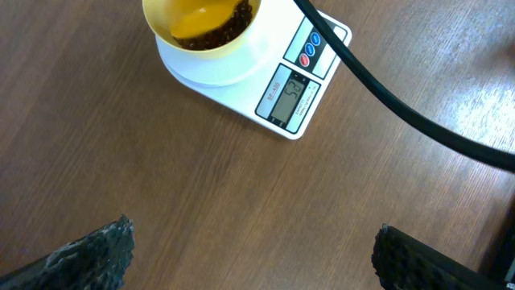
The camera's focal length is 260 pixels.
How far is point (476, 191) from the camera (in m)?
0.301
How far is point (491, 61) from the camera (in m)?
0.313
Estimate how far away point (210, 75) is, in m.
0.292
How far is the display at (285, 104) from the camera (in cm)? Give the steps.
Real span ≈ 5.1 cm
Opposite edges: (277, 119), (298, 81)
Span in the image = √((298 − 277)² + (119 − 81)²) = 43 px
Depth = focal length × real span ÷ span in the image = 260 × 5.1 ÷ 43 = 30.8 cm
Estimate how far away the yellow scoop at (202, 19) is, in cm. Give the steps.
Real span ≈ 5.7 cm
Opposite edges: (169, 19), (228, 19)
Span in the image = 228 − 169 = 59 px
Depth = focal length × real span ÷ span in the image = 260 × 5.7 ÷ 59 = 25.1 cm
